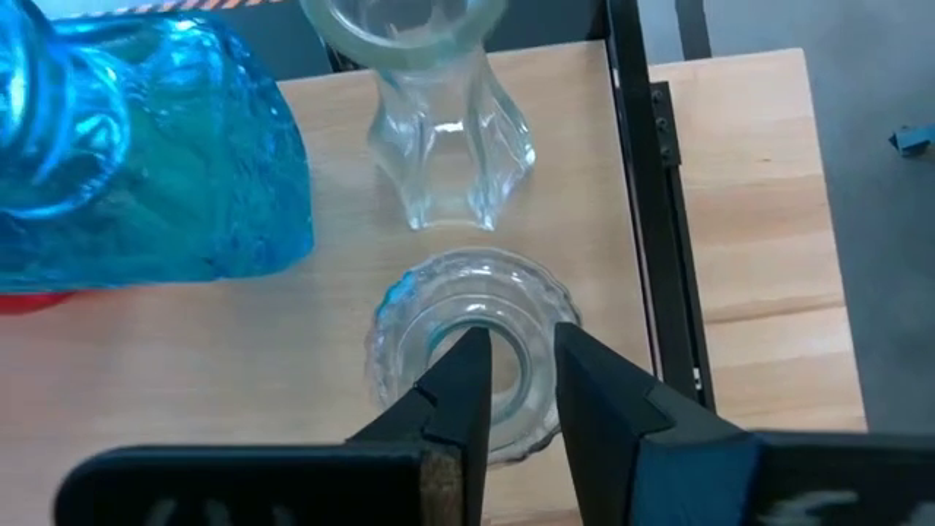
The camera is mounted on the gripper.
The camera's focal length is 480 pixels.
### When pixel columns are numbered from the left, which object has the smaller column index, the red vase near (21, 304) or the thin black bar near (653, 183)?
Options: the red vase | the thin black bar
the red vase

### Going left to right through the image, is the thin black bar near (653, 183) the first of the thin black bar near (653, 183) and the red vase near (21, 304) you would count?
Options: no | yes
no

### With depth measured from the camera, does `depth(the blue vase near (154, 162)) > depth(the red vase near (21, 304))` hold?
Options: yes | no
no

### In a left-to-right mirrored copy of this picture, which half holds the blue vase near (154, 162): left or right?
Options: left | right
right

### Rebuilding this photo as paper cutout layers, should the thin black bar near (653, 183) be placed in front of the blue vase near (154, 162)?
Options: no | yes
no

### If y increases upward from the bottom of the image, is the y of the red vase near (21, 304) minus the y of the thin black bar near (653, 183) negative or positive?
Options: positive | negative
negative

